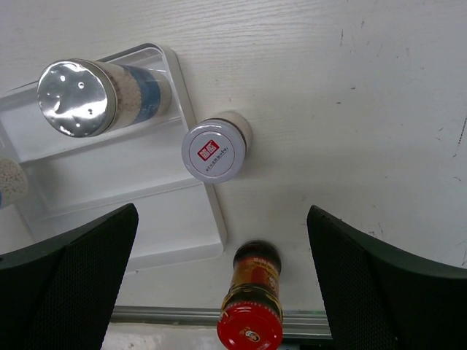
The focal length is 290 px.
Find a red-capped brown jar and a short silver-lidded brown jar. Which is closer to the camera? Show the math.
Red-capped brown jar: at (250, 322), depth ≈ 27.7 cm
Short silver-lidded brown jar: at (88, 98), depth ≈ 21.0 cm
Compare the depths: 21.0 < 27.7
Answer: short silver-lidded brown jar
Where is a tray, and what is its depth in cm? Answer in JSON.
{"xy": [75, 187], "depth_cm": 40.9}
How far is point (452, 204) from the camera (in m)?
0.348
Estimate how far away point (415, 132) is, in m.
0.329
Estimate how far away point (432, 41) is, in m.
0.299
